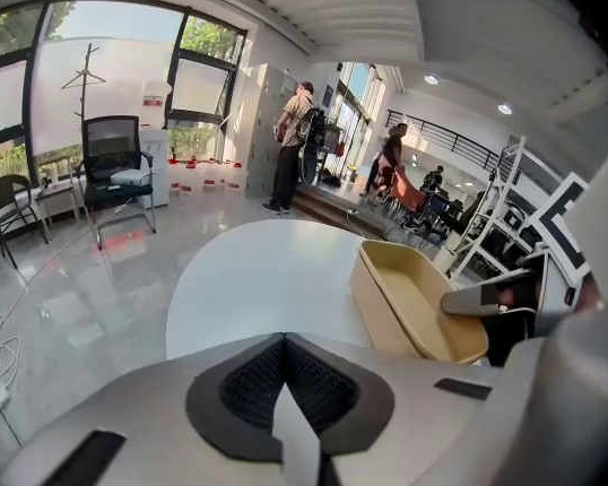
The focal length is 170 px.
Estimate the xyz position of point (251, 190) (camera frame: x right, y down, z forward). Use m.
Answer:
(-0.726, -0.751, 2.267)

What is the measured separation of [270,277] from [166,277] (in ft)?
3.368

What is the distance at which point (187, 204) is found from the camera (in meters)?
1.648

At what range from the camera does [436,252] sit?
2158 millimetres

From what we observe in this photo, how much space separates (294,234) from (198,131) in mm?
2620

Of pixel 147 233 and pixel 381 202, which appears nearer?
pixel 147 233

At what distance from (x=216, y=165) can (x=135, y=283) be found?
171.7 centimetres

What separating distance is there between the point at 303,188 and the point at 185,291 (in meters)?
2.909

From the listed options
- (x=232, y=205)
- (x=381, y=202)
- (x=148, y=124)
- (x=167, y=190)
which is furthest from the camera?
(x=381, y=202)

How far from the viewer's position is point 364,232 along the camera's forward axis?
87.86 inches

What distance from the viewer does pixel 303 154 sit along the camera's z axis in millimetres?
1656

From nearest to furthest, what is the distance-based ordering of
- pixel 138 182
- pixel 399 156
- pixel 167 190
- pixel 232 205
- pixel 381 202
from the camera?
pixel 138 182 → pixel 167 190 → pixel 232 205 → pixel 399 156 → pixel 381 202

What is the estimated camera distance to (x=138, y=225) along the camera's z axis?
109.9 cm

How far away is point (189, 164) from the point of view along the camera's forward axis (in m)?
1.476

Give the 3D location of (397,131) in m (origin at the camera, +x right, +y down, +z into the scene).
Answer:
(1.749, -2.036, 2.693)

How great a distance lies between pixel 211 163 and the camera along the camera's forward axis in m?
1.888

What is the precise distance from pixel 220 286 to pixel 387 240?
2.673 m

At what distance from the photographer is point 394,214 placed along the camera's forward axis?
9.922ft

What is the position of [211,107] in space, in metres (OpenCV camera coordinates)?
(-1.231, -1.956, 1.843)

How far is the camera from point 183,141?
1.796 meters

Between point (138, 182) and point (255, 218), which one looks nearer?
point (138, 182)

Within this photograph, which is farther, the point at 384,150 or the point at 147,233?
the point at 384,150

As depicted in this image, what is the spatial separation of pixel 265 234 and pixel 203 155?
2.685 metres
